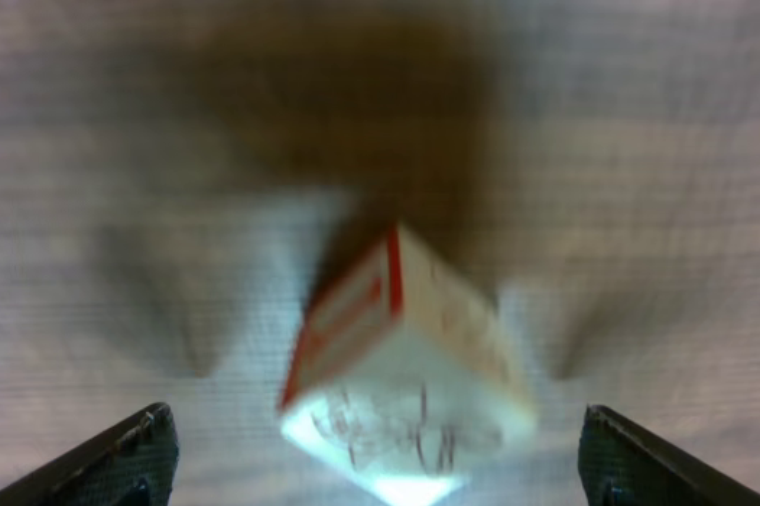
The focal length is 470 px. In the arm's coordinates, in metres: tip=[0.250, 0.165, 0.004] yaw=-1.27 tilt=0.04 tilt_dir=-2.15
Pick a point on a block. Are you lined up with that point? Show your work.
Block: at (406, 406)
Going straight down, the gripper lands at: (375, 430)
Offset right in the image ≈ 0.004 m
Offset up in the image ≈ 0.023 m
Image right, in the arm's axes = (cos(yaw), sin(yaw)) = (cos(-1.27), sin(-1.27)) = (0.296, -0.955)
Image up, in the arm's axes = (-sin(yaw), cos(yaw)) = (0.955, 0.296)
Move = offset right × image right + offset up × image up = 0.004 × (0.296, -0.955) + 0.023 × (0.955, 0.296) = (0.023, 0.003) m
Target = tip + move = (0.250, 0.165) + (0.023, 0.003) = (0.273, 0.168) m
Length of the move = √(0.023² + 0.003²) = 0.023 m
Lined up (within 0.02 m)? 0.023 ≥ 0.02, so no
